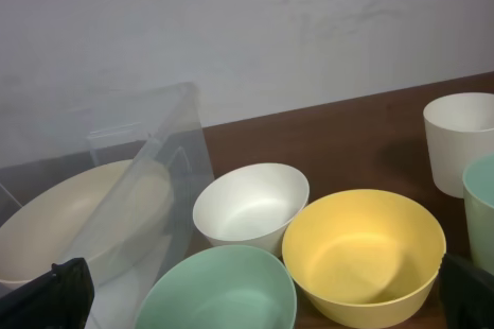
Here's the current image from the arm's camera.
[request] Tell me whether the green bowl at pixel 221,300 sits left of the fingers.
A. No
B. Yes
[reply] B
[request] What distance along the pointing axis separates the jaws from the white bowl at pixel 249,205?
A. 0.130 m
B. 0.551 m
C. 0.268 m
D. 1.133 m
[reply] C
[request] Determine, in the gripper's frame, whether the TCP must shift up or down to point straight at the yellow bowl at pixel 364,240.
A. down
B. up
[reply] A
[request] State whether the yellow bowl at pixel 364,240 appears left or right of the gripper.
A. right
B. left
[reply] A
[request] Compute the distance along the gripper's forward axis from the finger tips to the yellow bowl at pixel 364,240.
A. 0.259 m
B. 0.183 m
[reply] B
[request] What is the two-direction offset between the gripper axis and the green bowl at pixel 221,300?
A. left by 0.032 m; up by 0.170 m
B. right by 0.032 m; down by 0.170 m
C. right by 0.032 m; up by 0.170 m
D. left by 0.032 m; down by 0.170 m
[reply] D
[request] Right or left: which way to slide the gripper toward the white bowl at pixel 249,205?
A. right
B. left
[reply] B
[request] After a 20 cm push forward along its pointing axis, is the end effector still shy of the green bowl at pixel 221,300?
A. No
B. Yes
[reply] A
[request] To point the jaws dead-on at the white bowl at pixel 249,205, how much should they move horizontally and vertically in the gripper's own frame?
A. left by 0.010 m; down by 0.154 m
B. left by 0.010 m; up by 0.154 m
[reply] A
